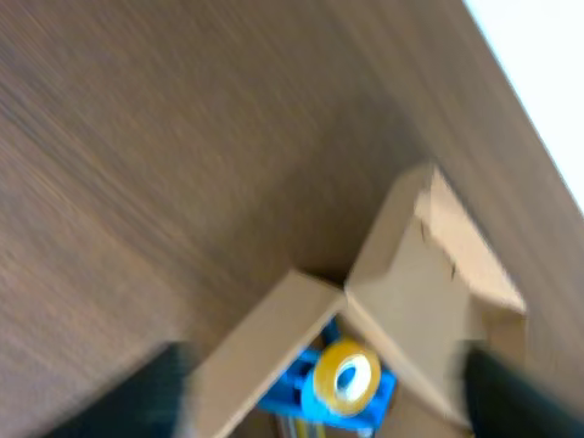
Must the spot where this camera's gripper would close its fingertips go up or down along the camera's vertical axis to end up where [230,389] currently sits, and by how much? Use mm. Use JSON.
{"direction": "down", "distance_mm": 84}

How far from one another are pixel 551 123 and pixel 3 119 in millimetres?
542

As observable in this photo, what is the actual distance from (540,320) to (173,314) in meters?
0.458

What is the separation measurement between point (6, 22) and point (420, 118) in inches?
13.98

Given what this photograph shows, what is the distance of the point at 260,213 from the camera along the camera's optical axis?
35.4 cm

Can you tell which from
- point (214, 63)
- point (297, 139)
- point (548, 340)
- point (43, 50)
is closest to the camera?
point (43, 50)

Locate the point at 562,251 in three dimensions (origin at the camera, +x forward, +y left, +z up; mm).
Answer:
(502, -368, -44)

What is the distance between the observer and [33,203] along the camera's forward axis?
0.296 meters

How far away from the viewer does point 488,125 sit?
44.7 centimetres

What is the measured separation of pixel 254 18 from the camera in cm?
34.6

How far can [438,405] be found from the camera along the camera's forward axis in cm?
32.4

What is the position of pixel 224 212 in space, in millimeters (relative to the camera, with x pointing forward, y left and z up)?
(343, 56, 6)

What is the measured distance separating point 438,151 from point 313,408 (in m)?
0.288

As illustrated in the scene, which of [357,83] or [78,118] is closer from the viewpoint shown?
[78,118]

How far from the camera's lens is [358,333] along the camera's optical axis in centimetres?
34.3

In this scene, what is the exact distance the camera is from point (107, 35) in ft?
1.010

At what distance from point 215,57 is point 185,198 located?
121 millimetres

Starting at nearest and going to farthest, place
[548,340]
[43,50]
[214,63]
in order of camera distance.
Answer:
[43,50] → [214,63] → [548,340]

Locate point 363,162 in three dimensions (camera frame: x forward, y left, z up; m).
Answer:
(0.389, -0.071, 0.056)

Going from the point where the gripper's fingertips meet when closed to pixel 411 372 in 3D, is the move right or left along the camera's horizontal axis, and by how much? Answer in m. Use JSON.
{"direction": "right", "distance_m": 0.087}

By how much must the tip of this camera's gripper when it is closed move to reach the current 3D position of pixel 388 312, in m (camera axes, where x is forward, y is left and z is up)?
(0.194, -0.065, -0.035)

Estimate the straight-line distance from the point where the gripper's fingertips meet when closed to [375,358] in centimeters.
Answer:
26.3

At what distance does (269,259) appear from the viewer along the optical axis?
358mm

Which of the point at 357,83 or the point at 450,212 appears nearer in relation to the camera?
the point at 450,212

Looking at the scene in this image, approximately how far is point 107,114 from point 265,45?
14.3 cm

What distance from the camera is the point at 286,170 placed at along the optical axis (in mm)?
361

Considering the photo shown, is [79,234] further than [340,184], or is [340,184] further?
[340,184]
